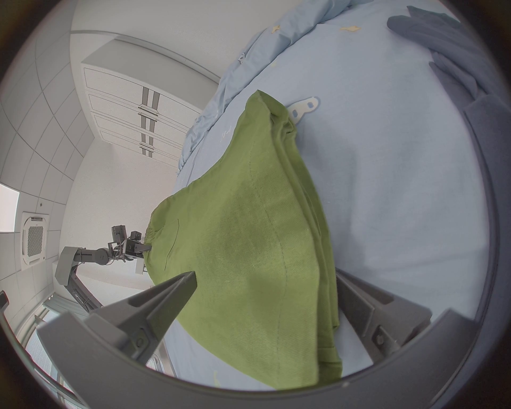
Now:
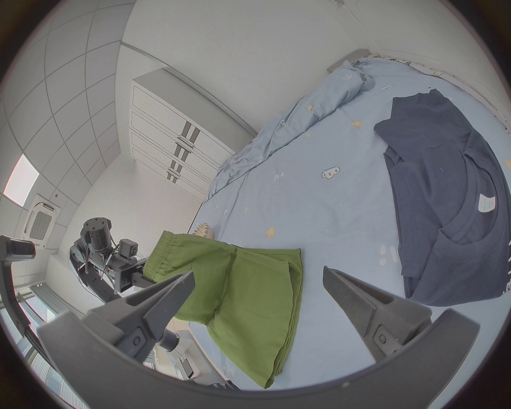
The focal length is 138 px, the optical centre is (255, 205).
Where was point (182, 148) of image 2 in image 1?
[147, 118]
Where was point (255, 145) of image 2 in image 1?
[214, 97]
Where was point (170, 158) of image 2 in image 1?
[139, 132]
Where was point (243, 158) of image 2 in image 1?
[202, 116]
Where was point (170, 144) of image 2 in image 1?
[134, 117]
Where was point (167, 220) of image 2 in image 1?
[153, 197]
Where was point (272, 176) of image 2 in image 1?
[221, 135]
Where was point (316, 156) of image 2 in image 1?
[278, 88]
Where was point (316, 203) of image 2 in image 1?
hidden
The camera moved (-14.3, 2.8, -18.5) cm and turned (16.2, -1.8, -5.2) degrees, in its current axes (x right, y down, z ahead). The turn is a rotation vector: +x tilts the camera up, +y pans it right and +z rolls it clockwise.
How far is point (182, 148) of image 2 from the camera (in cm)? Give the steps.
In image 1: (147, 118)
Lens distortion: too large to triangulate
Estimated depth ≈ 160.8 cm
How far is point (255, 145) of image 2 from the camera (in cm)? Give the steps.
In image 1: (214, 97)
Lens distortion: too large to triangulate
Estimated depth ≈ 86.7 cm
